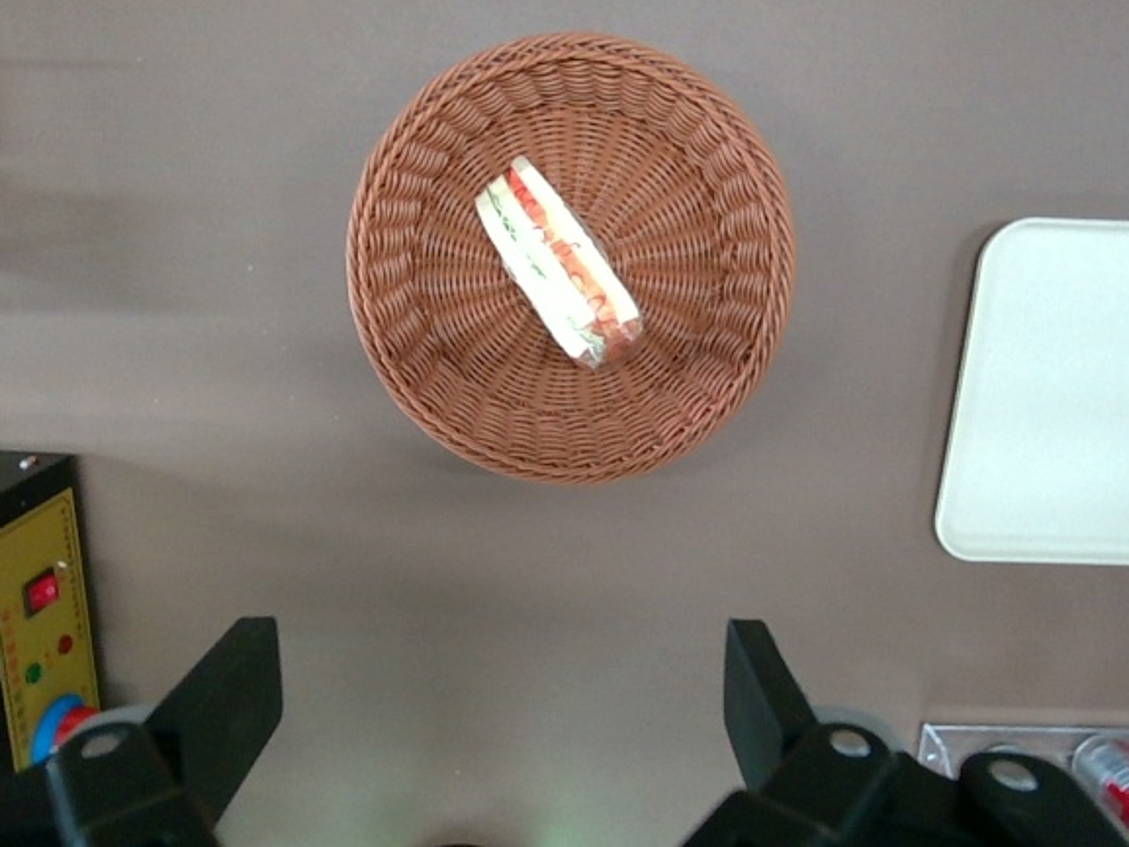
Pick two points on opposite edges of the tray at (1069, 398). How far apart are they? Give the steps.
Physical size ≈ 27.0 cm
Edges: (1058, 562), (1069, 220)
Size in the image = √((1069 − 1058)² + (562 − 220)²) = 342 px
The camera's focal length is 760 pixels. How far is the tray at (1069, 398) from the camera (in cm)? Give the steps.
Distance from the camera = focal length × physical size ÷ size in the image = 760 × 27.0 ÷ 342 = 60.0 cm
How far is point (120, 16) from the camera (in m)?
0.507
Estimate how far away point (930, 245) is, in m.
0.546
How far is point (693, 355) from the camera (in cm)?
55.0
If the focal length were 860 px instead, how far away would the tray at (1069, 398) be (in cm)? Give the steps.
Distance from the camera = focal length × physical size ÷ size in the image = 860 × 27.0 ÷ 342 = 67.9 cm
